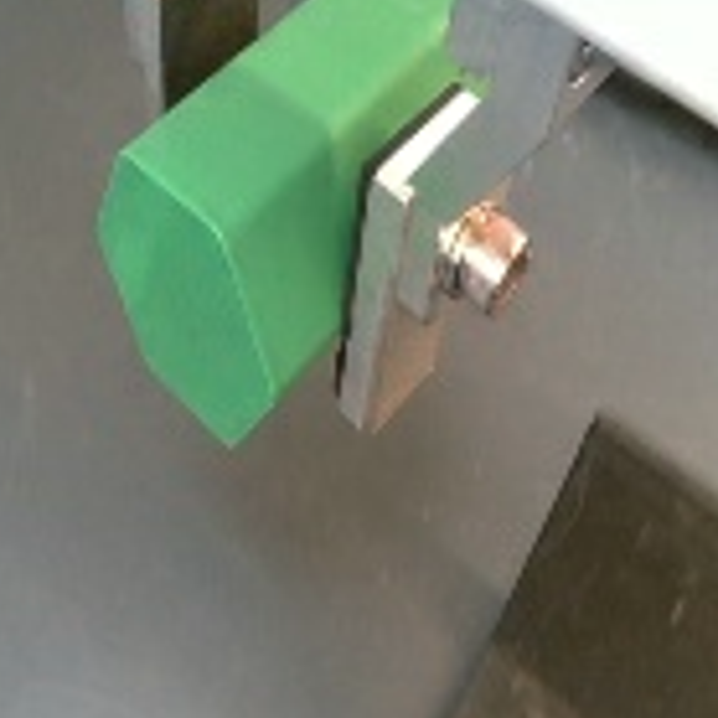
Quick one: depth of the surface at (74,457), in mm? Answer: Depth: 188 millimetres.
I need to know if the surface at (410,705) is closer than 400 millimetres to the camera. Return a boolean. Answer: true
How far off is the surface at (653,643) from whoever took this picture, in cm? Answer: I'd say 15.7 centimetres.
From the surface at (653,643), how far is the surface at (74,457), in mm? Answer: About 128 millimetres apart.
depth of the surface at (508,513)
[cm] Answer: The depth is 19.2 centimetres.
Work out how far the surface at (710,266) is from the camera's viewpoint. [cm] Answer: Estimated at 23.9 centimetres.
